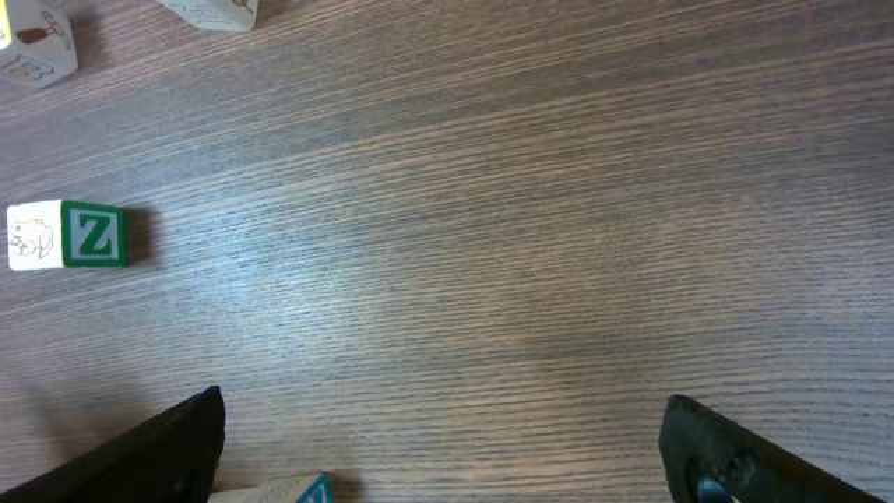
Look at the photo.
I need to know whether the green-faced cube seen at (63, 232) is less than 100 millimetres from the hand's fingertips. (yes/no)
no
